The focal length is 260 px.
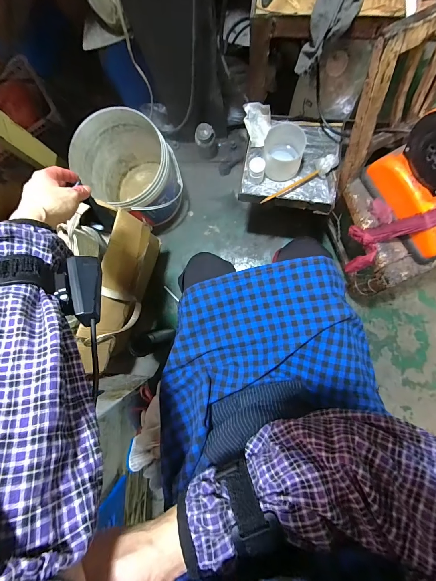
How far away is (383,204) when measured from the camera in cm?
59.1

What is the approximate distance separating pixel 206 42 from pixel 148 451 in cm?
87.3

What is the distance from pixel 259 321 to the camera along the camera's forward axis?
435 millimetres

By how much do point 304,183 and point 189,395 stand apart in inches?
21.73

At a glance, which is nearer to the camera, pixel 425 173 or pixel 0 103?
pixel 425 173

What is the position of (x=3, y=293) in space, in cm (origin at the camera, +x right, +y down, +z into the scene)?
(-17.3, 0.2, 21.2)

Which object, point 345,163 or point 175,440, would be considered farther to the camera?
point 345,163

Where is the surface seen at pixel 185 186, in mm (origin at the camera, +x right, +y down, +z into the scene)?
(-121, -392, 991)

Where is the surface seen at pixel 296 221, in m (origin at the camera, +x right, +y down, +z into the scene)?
(0.274, -0.239, 0.919)

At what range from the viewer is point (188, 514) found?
19.9 centimetres

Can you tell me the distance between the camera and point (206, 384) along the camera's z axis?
413mm

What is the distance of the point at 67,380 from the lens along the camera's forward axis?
0.20 metres

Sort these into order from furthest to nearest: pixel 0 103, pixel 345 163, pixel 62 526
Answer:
pixel 0 103, pixel 345 163, pixel 62 526

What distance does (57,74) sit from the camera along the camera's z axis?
1.02 meters

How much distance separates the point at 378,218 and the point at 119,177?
0.84m

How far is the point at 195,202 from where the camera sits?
3.206 feet

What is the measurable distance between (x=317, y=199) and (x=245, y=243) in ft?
1.11

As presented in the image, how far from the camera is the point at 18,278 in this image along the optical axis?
0.23 m

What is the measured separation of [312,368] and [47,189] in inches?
17.81

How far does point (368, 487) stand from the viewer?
0.18 metres

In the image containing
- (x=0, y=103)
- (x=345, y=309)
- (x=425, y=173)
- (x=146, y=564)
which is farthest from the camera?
(x=0, y=103)

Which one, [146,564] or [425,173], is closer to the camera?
[146,564]

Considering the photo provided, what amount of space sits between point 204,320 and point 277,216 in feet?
2.00
